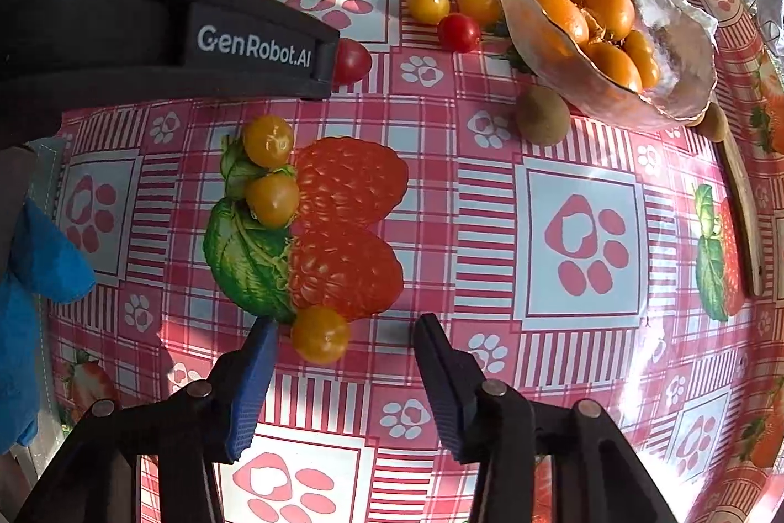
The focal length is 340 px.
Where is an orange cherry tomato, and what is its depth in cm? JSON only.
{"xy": [321, 333], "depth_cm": 11.5}
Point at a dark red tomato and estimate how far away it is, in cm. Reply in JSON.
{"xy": [459, 33], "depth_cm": 12.7}
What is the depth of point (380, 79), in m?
0.14
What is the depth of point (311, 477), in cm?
12.3
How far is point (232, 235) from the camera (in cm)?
14.1
